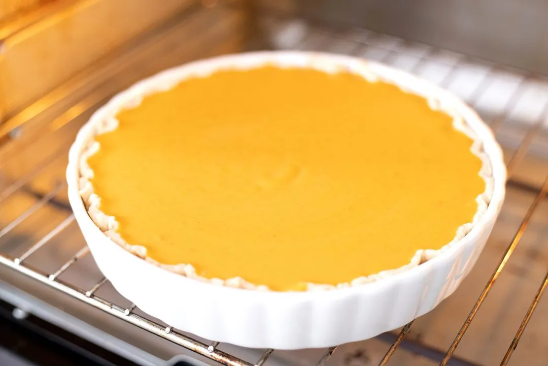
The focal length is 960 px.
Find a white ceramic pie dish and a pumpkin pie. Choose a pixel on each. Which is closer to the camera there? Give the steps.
White ceramic pie dish: pixel (290, 308), depth ≈ 51.2 cm
Pumpkin pie: pixel (285, 177), depth ≈ 60.5 cm
Compare the depths: 51.2 < 60.5
Closer: white ceramic pie dish
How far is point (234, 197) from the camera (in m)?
0.591
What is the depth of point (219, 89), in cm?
69.5
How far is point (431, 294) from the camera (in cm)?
54.6
